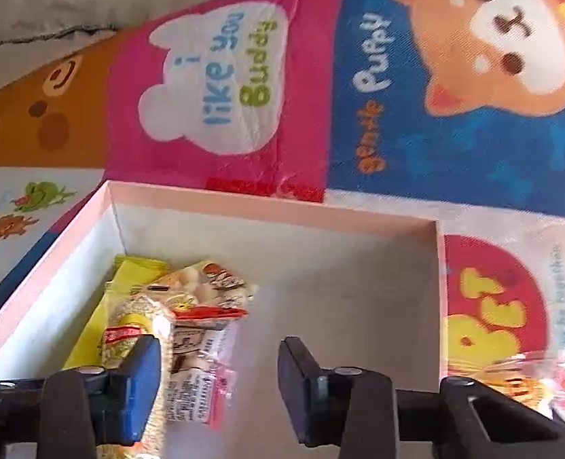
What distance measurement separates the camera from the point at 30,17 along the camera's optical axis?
1060 millimetres

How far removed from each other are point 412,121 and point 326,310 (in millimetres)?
160

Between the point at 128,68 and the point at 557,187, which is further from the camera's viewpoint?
the point at 128,68

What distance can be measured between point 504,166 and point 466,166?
0.03m

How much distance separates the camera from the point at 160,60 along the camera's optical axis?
40.9 cm

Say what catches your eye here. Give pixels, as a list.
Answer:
- clear puffed-grain snack packet [152, 317]

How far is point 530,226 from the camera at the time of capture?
34.4cm

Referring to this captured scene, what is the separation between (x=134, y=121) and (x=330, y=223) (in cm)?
22.9

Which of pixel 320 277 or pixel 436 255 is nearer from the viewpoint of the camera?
pixel 436 255

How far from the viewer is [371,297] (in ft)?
0.94

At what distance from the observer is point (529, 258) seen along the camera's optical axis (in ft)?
1.07

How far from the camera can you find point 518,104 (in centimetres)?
33.5

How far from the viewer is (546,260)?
32.5 cm

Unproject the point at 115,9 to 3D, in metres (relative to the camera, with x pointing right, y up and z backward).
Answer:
(-0.357, 0.489, -1.007)

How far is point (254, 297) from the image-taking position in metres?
0.30

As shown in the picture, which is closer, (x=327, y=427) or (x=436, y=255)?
(x=327, y=427)

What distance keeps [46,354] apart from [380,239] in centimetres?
18.5

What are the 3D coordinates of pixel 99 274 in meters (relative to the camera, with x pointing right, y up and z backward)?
(-0.107, -0.027, -0.284)
